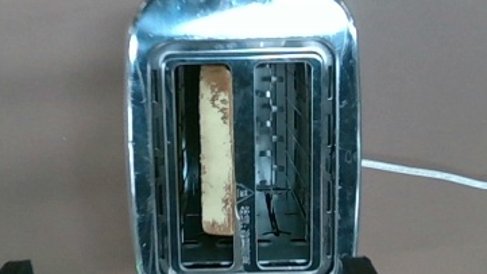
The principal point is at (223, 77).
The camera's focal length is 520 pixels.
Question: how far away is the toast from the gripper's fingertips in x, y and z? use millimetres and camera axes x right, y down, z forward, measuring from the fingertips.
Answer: (7, -12, 173)

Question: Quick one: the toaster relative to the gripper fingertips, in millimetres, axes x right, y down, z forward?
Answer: (24, -95, 165)

